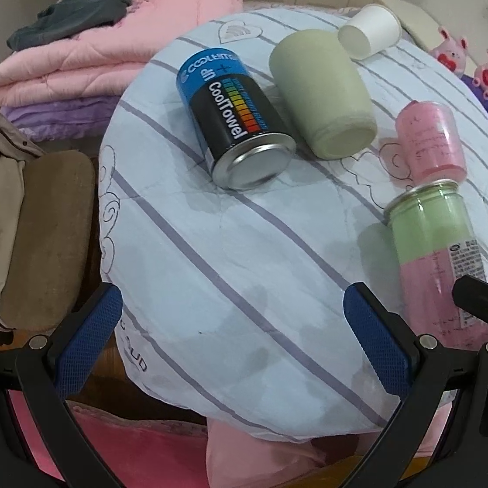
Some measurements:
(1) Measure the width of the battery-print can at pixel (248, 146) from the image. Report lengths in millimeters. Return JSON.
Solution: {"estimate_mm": 56}
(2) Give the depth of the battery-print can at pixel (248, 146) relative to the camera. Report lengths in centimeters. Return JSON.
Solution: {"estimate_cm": 16}
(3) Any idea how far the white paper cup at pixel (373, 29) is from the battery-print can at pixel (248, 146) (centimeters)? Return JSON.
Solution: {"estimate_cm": 27}
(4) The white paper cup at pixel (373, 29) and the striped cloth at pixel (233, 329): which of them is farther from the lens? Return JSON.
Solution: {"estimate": "white paper cup"}
